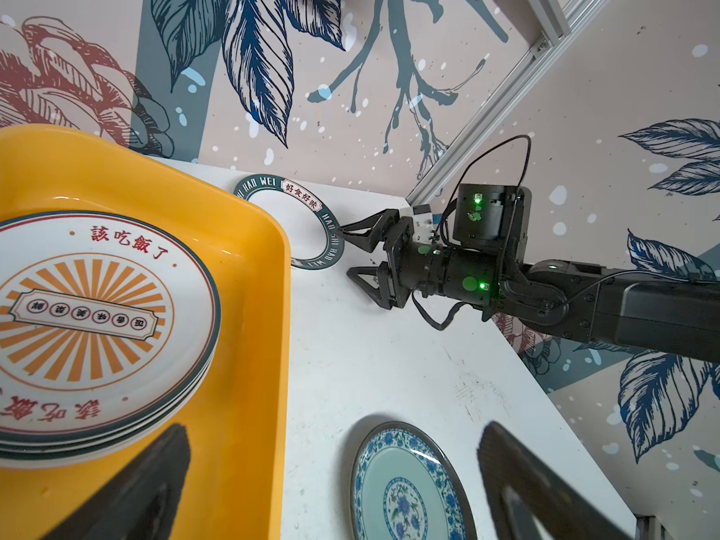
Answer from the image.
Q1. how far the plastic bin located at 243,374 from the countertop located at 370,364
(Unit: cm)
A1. Approx. 16.9 cm

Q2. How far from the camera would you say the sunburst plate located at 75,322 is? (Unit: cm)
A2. Approx. 20.3 cm

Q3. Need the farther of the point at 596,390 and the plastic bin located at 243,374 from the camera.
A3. The point at 596,390

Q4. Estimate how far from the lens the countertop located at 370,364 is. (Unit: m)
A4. Approx. 0.394 m

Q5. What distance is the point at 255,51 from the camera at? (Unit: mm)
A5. Approx. 377 mm

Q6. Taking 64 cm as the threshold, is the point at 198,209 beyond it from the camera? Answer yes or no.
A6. No

